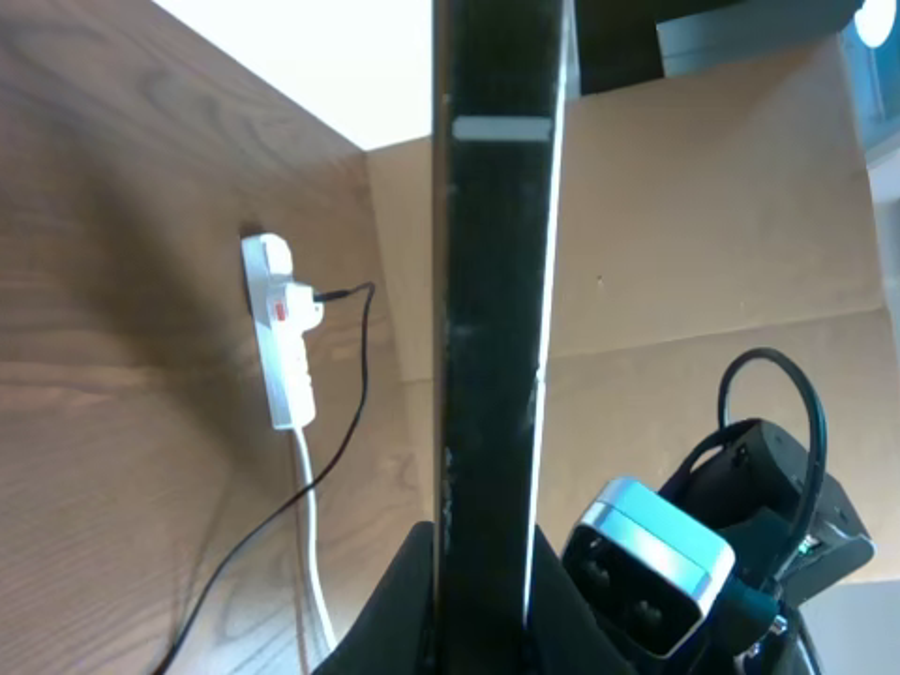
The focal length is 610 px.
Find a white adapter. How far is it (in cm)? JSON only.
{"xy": [285, 312], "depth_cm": 61.7}
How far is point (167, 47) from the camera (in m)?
0.565
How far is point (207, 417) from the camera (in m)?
0.538
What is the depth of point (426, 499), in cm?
109.5
